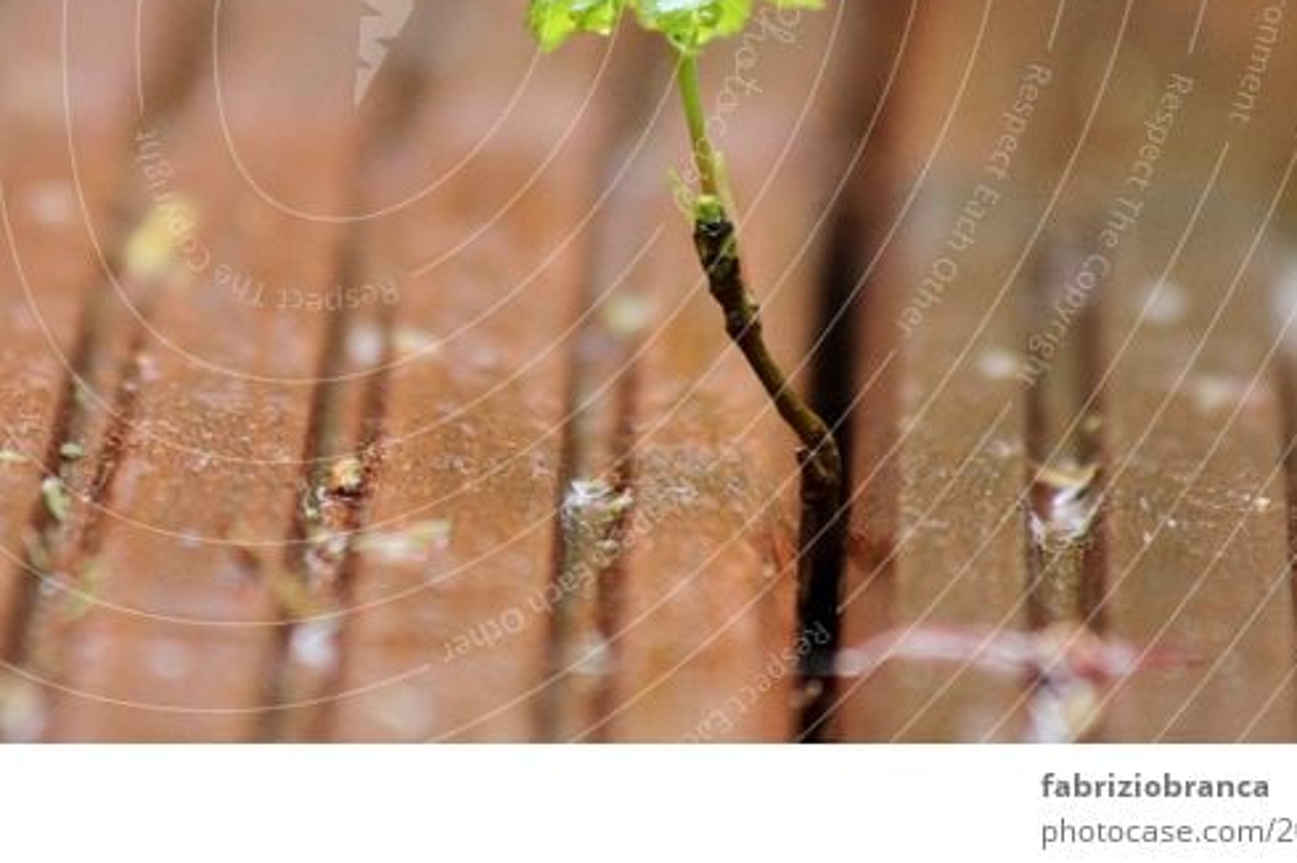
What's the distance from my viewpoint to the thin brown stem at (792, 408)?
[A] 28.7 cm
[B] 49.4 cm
A
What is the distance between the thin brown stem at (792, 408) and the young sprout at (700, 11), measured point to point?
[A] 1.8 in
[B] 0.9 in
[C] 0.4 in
A
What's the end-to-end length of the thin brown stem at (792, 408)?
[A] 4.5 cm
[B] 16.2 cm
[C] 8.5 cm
A
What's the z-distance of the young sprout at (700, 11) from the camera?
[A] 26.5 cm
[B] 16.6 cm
A
